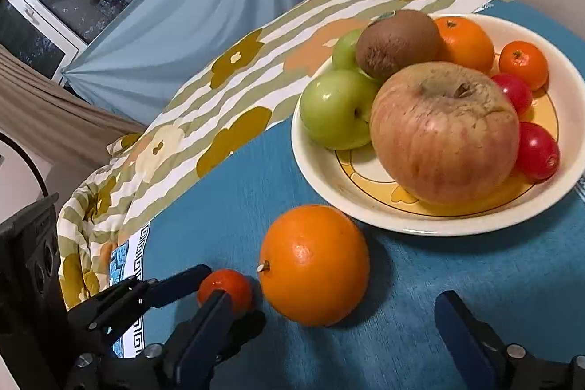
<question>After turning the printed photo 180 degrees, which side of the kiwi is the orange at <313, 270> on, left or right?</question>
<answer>right</answer>
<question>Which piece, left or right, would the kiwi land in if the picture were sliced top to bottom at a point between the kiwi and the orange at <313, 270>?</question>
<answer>right</answer>
